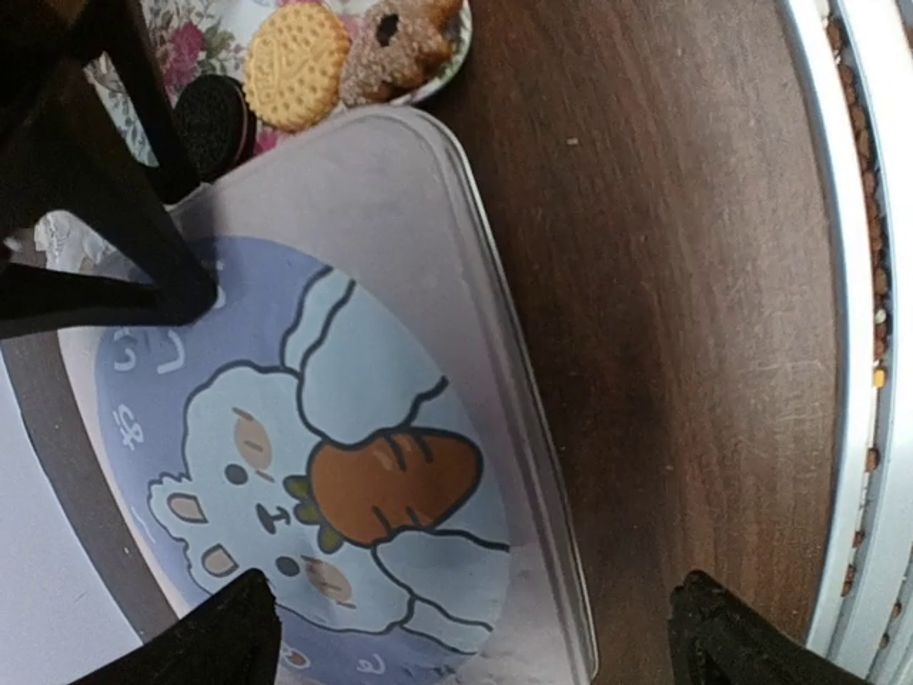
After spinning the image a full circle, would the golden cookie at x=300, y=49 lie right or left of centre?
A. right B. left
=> B
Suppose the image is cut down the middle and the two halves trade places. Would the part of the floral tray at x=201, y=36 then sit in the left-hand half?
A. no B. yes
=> A
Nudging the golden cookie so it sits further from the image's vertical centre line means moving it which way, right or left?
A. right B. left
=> B
